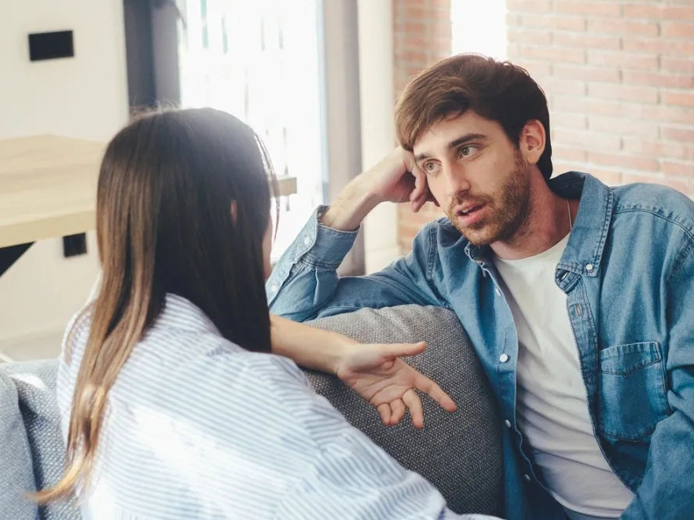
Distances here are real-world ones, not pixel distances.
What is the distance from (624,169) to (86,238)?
6.73ft

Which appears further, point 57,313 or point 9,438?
point 57,313

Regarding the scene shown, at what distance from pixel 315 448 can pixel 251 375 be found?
91mm

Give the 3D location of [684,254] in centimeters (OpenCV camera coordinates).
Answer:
(50, -1, 168)

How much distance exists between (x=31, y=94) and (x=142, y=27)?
536 mm

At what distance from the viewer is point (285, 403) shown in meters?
1.04

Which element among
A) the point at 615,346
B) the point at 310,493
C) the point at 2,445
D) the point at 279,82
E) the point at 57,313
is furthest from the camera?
the point at 279,82

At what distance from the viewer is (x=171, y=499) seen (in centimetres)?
109

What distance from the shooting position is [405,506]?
1.06 meters

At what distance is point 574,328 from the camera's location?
5.68ft

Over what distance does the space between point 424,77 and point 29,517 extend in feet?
3.00

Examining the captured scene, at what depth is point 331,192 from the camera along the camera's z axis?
199 inches

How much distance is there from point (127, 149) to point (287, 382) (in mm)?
291

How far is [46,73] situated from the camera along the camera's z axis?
3.92m

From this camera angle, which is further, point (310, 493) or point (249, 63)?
point (249, 63)

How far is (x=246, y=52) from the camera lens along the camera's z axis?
4.67m

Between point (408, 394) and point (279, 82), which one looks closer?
point (408, 394)

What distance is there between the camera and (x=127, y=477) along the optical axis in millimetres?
1105

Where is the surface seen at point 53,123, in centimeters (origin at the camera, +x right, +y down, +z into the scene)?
(-99, -46, 395)

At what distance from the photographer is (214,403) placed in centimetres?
106

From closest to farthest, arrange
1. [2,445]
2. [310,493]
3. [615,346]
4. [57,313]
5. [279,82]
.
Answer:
1. [310,493]
2. [2,445]
3. [615,346]
4. [57,313]
5. [279,82]

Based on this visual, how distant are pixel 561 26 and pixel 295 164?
1257 millimetres

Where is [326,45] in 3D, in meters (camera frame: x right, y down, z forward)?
(-0.09, -0.91, 4.92)
